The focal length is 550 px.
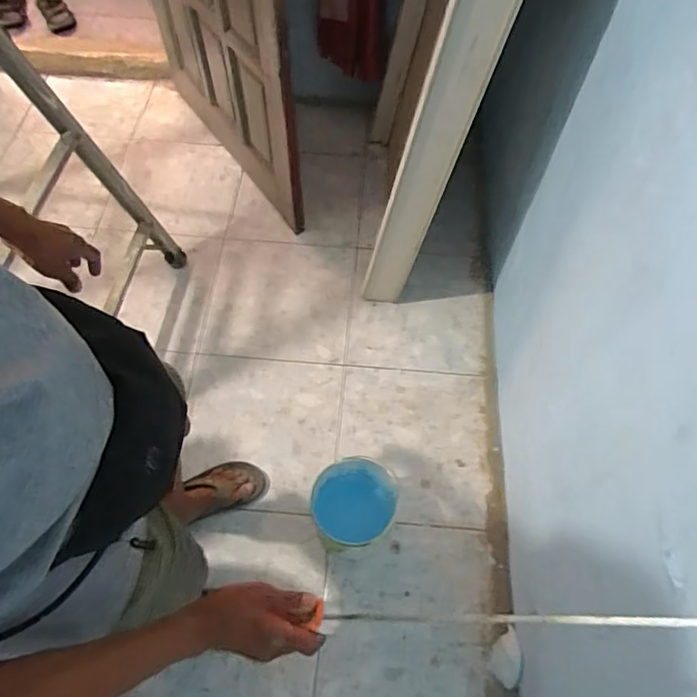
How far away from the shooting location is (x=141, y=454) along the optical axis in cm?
49.1

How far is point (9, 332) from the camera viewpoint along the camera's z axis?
375 millimetres

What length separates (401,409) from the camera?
1425mm

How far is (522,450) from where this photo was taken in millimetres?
1084

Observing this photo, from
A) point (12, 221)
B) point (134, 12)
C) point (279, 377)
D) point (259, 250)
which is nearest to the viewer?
point (12, 221)

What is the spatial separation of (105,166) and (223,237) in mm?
447

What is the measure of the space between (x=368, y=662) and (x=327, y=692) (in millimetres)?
101

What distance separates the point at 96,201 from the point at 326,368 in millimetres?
981

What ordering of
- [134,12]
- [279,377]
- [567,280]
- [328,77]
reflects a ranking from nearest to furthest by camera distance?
[567,280]
[279,377]
[328,77]
[134,12]

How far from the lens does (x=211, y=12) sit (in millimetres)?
1435

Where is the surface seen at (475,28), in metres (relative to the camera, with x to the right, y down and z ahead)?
(0.216, -0.545, 0.944)

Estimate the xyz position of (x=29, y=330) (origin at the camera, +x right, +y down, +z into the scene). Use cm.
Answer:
(-22.5, -1.2, 39.0)

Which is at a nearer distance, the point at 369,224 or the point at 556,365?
the point at 556,365

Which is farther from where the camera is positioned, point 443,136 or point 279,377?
point 279,377

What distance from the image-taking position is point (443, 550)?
1251 mm

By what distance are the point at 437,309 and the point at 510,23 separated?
2.643 feet

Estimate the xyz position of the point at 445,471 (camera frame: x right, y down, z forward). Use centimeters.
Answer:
(23.5, 29.8, 134.1)

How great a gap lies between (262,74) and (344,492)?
1.040 meters

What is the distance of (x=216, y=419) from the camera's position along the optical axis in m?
1.401

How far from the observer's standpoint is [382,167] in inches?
72.04

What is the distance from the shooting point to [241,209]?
5.772 ft

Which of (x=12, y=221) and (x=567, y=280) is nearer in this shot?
(x=12, y=221)

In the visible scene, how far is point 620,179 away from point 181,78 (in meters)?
1.622
